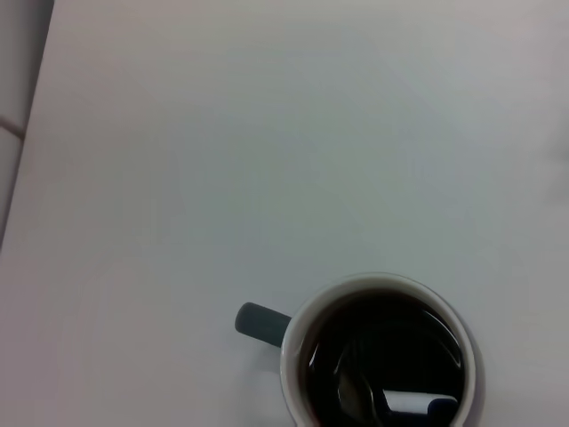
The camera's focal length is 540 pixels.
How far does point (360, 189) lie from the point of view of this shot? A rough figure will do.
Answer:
about 34 centimetres
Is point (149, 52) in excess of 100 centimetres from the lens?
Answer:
no
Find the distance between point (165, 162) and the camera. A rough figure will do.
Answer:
about 39 centimetres
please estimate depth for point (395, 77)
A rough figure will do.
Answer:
about 36 centimetres
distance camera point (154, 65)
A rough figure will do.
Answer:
about 42 centimetres
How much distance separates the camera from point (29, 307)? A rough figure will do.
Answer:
about 38 centimetres
